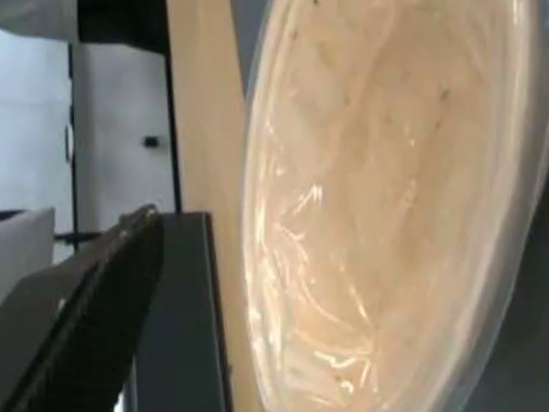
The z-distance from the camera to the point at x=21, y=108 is 245.8 centimeters.
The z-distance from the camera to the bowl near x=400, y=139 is 21.7 centimeters.
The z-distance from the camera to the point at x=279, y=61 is 23.6 centimeters.
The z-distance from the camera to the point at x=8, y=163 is 236.8 centimeters.
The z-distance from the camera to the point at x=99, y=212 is 261.9 centimeters.
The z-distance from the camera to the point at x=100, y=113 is 275.9 centimeters.
